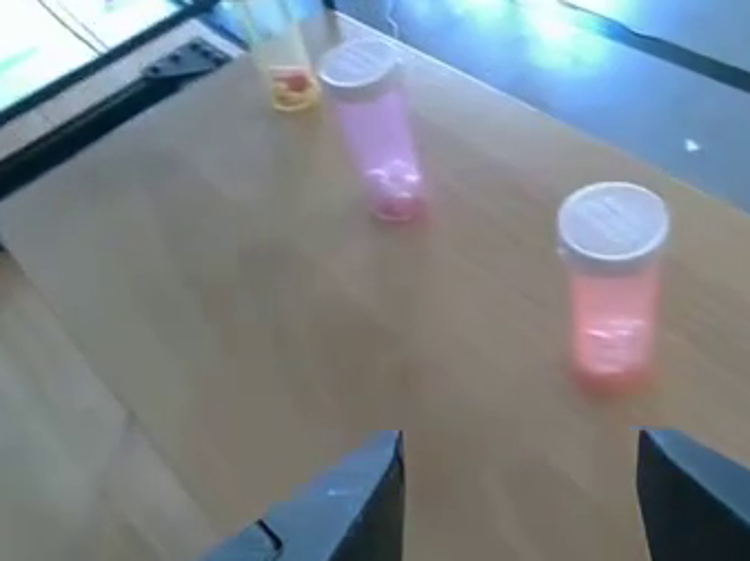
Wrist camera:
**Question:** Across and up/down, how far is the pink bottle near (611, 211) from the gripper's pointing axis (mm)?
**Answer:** 25 millimetres right, 21 millimetres up

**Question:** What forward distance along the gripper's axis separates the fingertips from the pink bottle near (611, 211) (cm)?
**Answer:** About 8.0 centimetres

